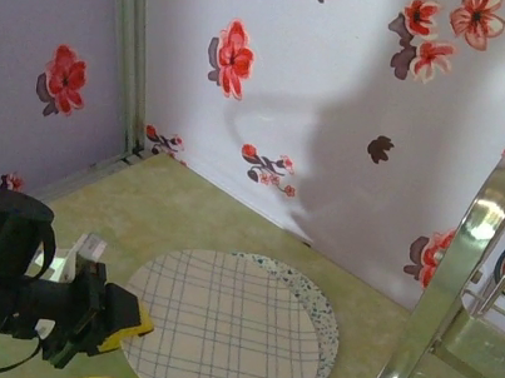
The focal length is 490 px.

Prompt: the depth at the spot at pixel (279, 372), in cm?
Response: 58.4

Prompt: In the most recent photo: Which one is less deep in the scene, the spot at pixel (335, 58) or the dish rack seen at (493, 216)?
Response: dish rack seen at (493, 216)

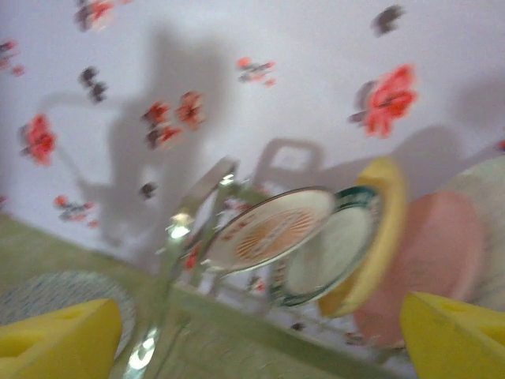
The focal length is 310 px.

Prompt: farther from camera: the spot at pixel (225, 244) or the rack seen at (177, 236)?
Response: spot at pixel (225, 244)

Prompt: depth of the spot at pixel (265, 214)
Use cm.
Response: 43.9

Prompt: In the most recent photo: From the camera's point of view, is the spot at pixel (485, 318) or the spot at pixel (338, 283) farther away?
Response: spot at pixel (338, 283)

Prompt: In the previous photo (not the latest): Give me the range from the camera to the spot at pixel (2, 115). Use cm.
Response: 76.4

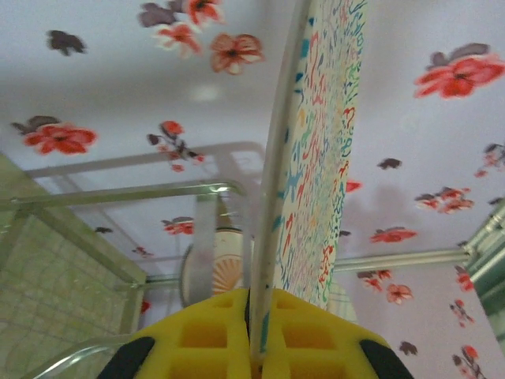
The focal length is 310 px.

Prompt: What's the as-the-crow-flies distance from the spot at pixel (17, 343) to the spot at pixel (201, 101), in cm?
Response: 48.6

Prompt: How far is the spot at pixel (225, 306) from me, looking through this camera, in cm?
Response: 7.8

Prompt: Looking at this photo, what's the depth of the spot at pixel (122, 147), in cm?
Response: 51.5

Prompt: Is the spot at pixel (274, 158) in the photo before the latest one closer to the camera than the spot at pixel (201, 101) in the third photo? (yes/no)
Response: No.

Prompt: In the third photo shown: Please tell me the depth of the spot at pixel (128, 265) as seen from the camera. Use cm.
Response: 85.6

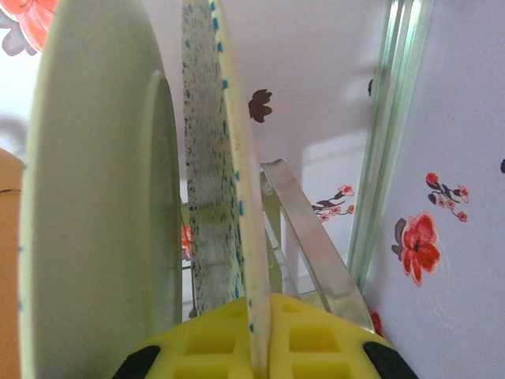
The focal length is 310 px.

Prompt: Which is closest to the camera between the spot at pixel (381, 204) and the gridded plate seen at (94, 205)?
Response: gridded plate seen at (94, 205)

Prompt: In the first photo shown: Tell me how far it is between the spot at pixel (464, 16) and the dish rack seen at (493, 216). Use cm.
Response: 33.3

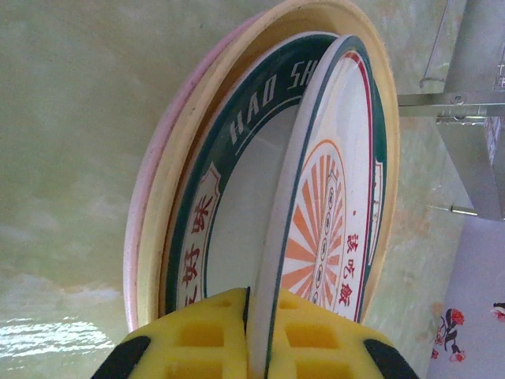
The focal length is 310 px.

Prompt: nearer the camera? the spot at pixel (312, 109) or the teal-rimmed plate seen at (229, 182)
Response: spot at pixel (312, 109)

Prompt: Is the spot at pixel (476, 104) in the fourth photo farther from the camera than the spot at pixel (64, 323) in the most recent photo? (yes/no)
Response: Yes.

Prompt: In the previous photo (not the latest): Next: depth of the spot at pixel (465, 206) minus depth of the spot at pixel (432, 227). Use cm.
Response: -5.7

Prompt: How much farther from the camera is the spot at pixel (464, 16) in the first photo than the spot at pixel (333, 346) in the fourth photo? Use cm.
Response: 43.8

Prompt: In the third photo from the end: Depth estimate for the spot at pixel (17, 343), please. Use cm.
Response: 49.5

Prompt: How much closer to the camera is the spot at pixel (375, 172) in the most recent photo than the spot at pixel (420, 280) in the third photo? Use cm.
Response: 66.9

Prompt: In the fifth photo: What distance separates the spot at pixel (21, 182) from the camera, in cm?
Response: 8.7

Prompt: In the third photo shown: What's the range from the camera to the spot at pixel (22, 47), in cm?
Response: 37.2

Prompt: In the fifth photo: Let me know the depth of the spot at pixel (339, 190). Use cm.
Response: 16.4

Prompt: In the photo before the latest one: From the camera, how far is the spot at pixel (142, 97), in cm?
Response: 10.6

